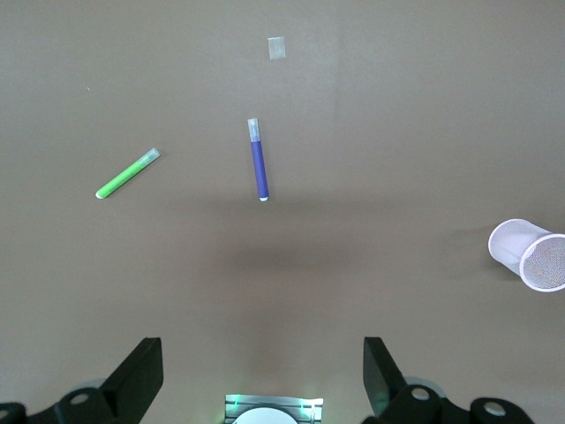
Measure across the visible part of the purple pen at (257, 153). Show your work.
Real size ≈ 13.0 cm
Endpoints: (252, 118), (264, 200)
Size in pixels = √((264 - 252)² + (200 - 118)²) = 83 px
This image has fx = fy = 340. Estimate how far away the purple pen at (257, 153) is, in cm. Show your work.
Depth = focal length · real size / size in pixels = 340 · 13.0 / 83 = 53.3 cm
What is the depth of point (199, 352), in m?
0.659
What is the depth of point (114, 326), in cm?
65.1
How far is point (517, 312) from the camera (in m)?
0.606
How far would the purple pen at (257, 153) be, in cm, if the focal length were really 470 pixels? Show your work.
Depth = focal length · real size / size in pixels = 470 · 13.0 / 83 = 73.6 cm
